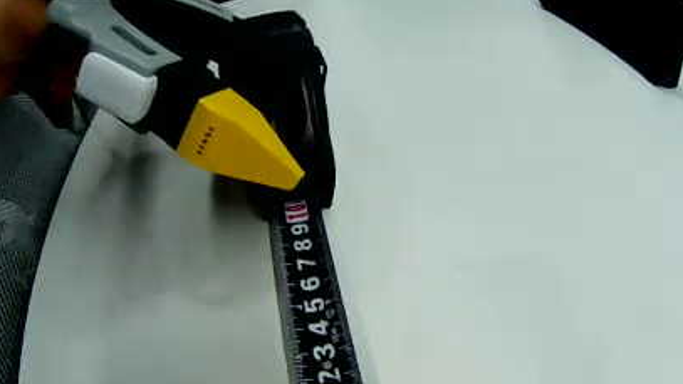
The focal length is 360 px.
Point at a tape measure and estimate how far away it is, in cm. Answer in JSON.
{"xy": [326, 379], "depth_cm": 11.8}
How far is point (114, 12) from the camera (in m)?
0.118
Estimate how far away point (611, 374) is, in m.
0.114
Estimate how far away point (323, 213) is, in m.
0.178
